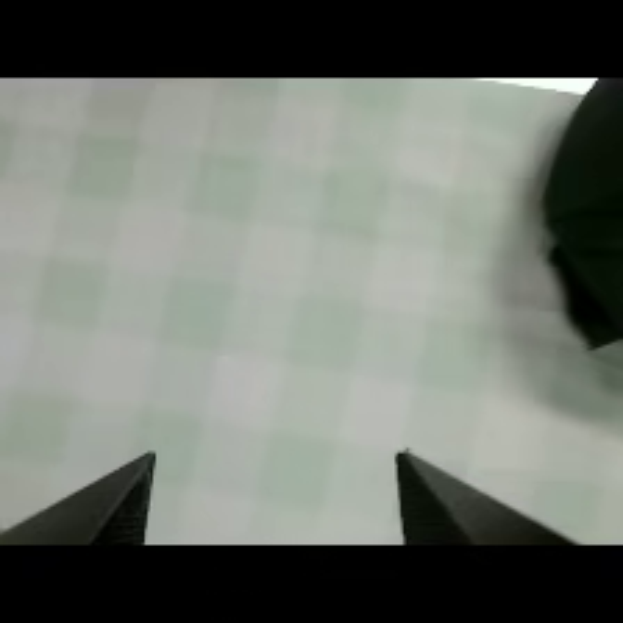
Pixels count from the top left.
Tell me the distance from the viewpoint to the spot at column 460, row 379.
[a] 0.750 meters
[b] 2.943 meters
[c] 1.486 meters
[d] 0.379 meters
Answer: [d] 0.379 meters
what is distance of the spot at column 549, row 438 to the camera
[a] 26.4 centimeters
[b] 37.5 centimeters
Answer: [b] 37.5 centimeters
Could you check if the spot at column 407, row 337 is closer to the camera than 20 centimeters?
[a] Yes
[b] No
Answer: [b] No
